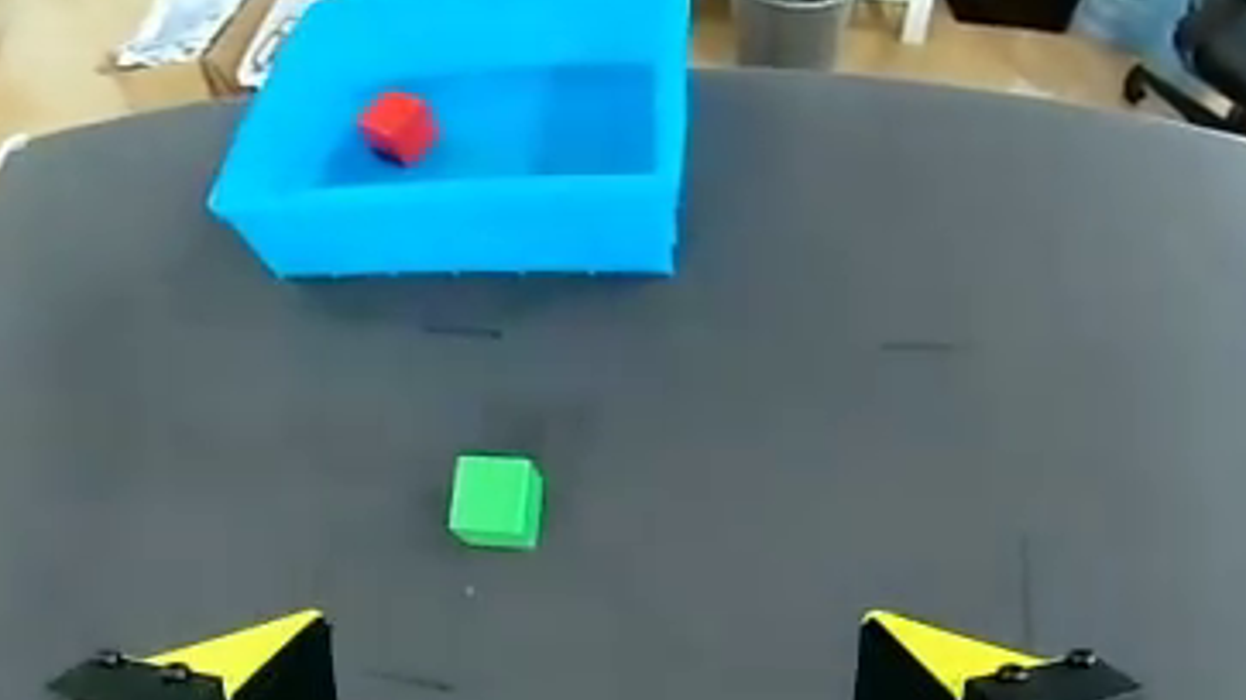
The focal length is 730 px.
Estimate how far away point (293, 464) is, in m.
0.315
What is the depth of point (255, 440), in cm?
32.2
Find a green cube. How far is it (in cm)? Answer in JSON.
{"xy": [492, 502], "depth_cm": 26.9}
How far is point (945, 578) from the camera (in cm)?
26.6
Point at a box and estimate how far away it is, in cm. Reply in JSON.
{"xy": [441, 221], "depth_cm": 30.9}
